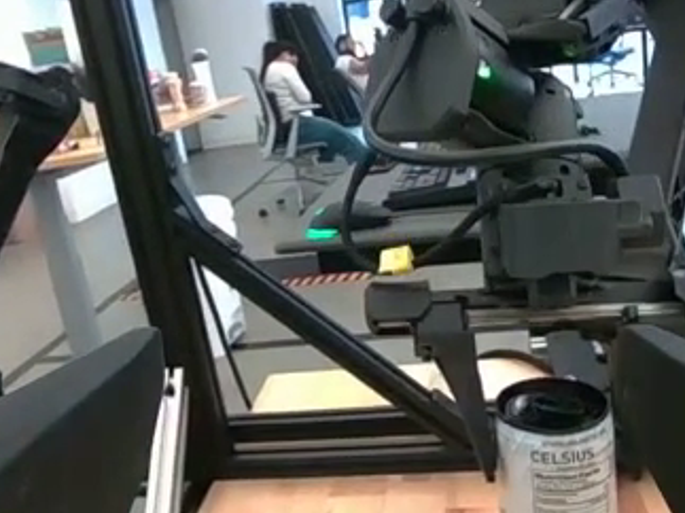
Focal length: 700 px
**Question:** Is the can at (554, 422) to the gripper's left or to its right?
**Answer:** right

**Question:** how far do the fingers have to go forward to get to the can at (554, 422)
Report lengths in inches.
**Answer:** about 7.0 inches

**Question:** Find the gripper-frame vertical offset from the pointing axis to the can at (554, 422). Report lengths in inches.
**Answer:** 5.6 inches down

